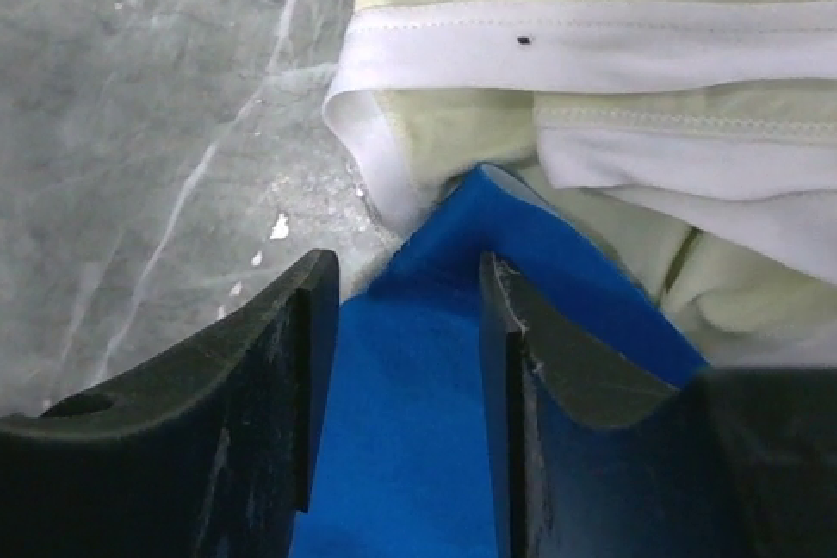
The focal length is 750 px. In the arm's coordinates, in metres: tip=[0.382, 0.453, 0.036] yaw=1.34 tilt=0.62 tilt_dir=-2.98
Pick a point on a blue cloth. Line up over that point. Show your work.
Blue cloth: at (395, 529)
Where the gripper would land: (419, 252)
Error right in the image ≈ -0.010 m
Error up in the image ≈ -0.080 m
Image right, in the arm's axes = (cos(yaw), sin(yaw)) = (cos(1.34), sin(1.34)) = (0.229, 0.973)
Image up, in the arm's axes = (-sin(yaw), cos(yaw)) = (-0.973, 0.229)
Move = error right · image right + error up · image up = -0.010 · (0.229, 0.973) + (-0.080) · (-0.973, 0.229) = (0.076, -0.028) m
New position = tip + move = (0.382, 0.453) + (0.076, -0.028) = (0.458, 0.425) m
Distance to move = √(0.076² + (-0.028)²) = 0.081 m
Lined up before the move (within 0.02 m)? 0.081 ≥ 0.02, so no
